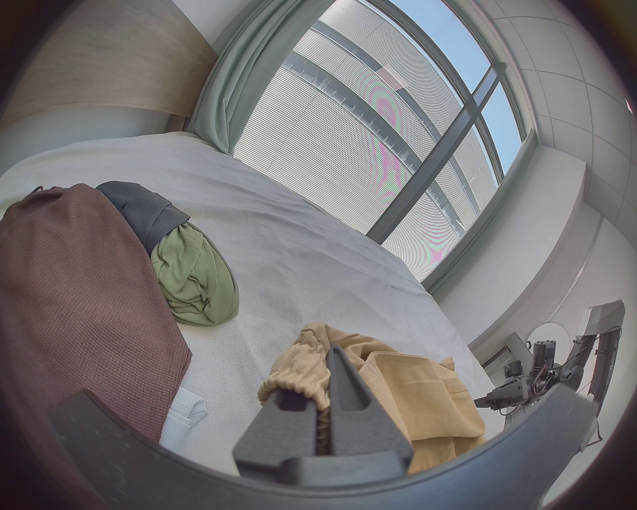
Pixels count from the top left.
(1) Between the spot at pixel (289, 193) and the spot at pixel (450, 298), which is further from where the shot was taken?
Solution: The spot at pixel (450, 298).
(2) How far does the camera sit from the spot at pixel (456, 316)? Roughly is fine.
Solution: 149 centimeters.
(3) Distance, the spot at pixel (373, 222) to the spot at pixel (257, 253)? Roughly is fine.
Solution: 133 centimeters.
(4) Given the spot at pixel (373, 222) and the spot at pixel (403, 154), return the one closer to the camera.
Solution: The spot at pixel (403, 154).
